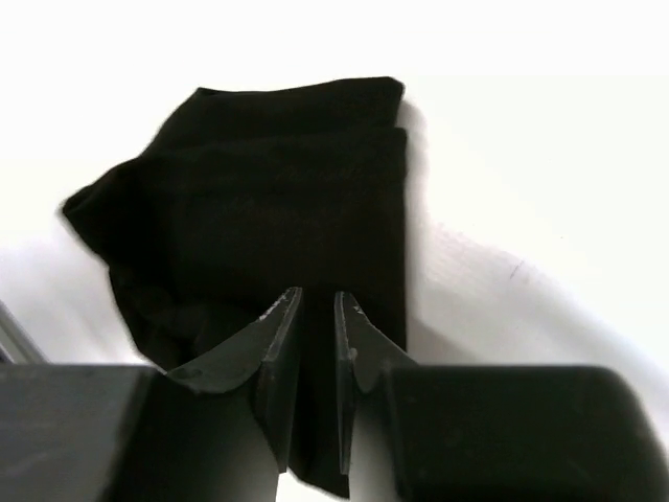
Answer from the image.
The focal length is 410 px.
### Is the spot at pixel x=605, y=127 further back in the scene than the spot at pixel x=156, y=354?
No.

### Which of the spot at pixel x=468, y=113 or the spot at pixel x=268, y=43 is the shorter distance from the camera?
The spot at pixel x=468, y=113 is closer to the camera.

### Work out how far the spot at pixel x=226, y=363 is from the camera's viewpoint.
3.3 inches.

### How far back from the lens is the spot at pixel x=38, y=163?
Somewhere near 12.9 inches.

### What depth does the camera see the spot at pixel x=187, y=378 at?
Somewhere near 2.9 inches.

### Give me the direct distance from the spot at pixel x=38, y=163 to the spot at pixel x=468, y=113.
Around 13.3 inches.

